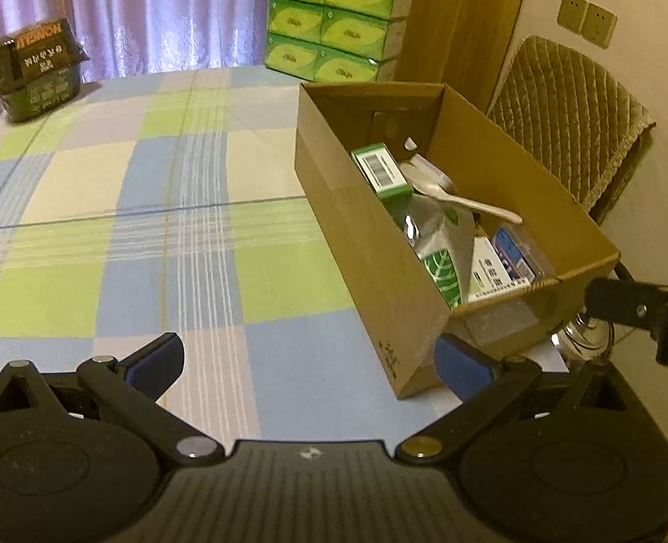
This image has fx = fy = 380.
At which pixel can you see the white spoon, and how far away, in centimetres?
(463, 203), 41.7 centimeters
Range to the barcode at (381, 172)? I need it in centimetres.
29.3 centimeters
